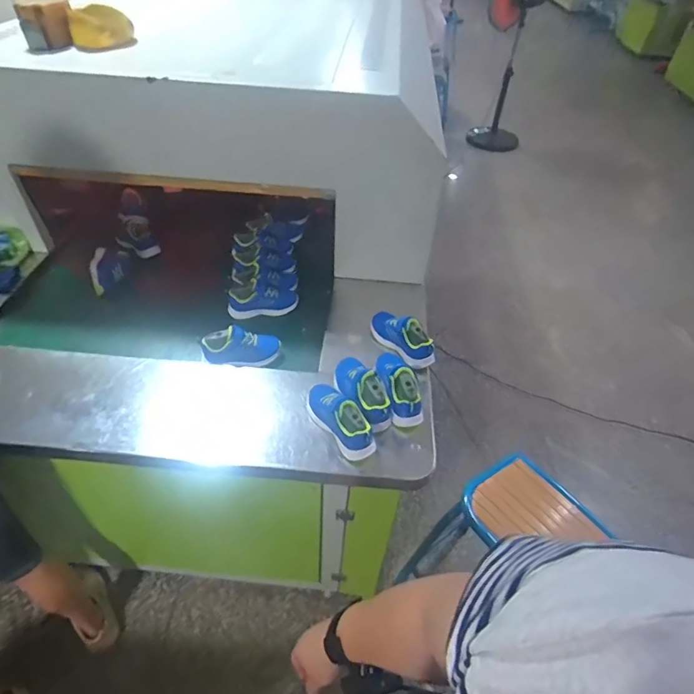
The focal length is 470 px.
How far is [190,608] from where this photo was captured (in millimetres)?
1303

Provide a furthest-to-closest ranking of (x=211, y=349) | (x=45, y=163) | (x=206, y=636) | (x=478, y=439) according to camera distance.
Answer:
(x=478, y=439), (x=206, y=636), (x=45, y=163), (x=211, y=349)

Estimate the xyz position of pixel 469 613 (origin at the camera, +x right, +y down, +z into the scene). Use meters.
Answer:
(0.079, 0.171, 0.304)

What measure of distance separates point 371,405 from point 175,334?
1.735 feet

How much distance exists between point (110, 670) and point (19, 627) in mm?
288

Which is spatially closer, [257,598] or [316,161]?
[316,161]

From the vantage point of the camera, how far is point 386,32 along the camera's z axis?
1357mm

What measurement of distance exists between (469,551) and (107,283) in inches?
50.23

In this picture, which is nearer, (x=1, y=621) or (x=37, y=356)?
(x=37, y=356)

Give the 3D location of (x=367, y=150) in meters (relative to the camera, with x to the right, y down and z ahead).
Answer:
(0.045, -0.436, 1.049)

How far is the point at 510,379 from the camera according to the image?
5.889 feet

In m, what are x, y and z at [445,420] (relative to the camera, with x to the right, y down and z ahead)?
(0.366, 0.273, 1.749)

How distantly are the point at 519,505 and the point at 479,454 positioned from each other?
33.01 inches

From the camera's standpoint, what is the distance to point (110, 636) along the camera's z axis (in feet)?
4.042

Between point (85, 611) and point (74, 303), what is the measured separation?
0.769 metres

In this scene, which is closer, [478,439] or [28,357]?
[28,357]

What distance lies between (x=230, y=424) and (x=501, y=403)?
4.132ft

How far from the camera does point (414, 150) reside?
1.031 meters

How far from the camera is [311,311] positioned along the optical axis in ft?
3.950

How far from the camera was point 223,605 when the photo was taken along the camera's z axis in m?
1.319

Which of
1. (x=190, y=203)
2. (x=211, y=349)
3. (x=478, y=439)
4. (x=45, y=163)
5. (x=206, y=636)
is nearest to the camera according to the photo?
(x=211, y=349)

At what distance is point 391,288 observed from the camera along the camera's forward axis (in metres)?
1.259

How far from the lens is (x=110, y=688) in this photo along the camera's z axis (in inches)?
46.39
